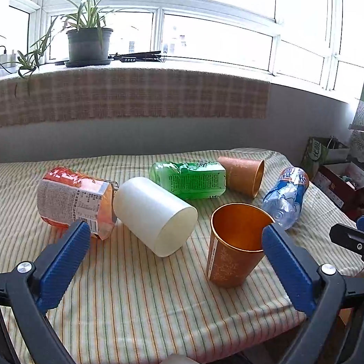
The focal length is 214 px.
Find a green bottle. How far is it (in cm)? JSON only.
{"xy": [189, 180], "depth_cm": 33.1}
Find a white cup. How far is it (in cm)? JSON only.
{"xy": [154, 215], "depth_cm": 23.3}
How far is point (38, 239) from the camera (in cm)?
24.5
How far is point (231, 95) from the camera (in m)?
0.59
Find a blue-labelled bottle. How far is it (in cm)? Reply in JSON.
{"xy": [288, 197], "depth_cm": 27.8}
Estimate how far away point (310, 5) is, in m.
1.17
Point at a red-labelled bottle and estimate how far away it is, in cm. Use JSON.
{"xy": [76, 201], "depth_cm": 23.1}
